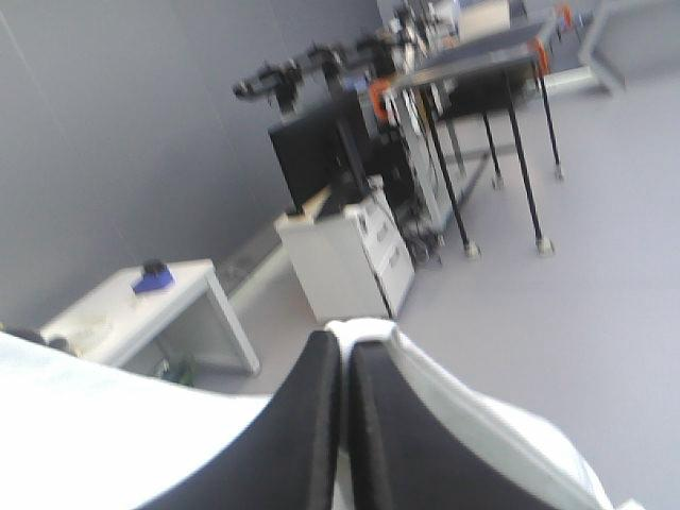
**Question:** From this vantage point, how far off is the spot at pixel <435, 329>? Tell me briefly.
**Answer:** Looks like 2.17m.

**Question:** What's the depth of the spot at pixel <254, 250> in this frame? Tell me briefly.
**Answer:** 3.31m from the camera.

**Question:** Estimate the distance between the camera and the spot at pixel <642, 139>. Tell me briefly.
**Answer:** It's about 3.01m away.

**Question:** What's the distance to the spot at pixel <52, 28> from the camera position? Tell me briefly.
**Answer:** About 2.35m.

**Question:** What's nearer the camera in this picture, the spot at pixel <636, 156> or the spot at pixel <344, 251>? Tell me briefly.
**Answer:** Pretty sure it's the spot at pixel <344, 251>.

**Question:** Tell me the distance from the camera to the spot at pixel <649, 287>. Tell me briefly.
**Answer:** The depth is 1.93m.

